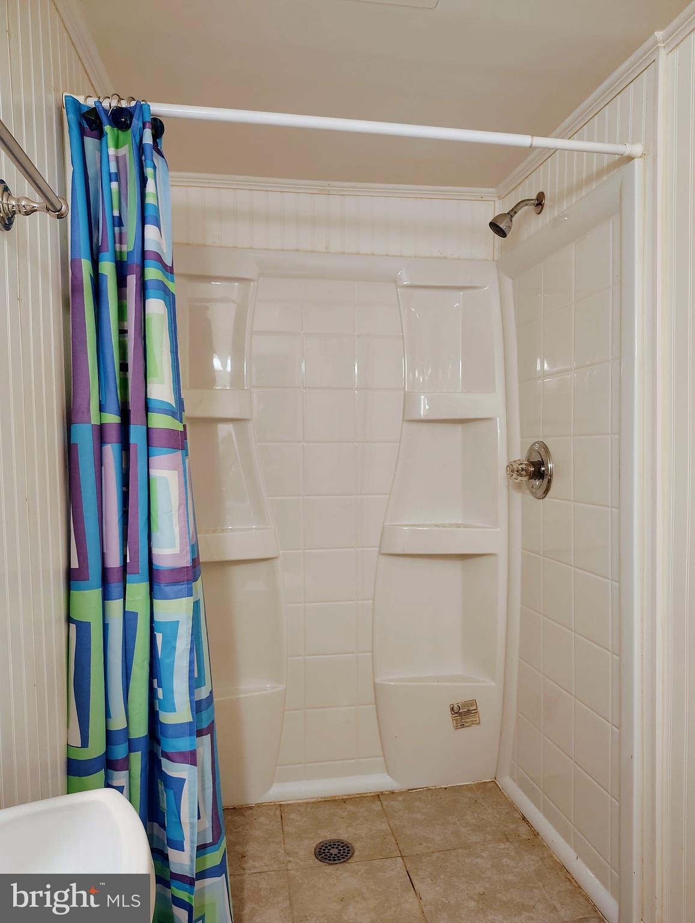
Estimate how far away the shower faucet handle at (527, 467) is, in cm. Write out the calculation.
Opposite edges: (538, 441), (538, 499)
True size ≈ 17.2 cm
Apparent size = 499 − 441 = 58 px
Focal length ≈ 640 px
Distance = focal length × true size / apparent size = 640 × 17.2 / 58 = 189.8 cm
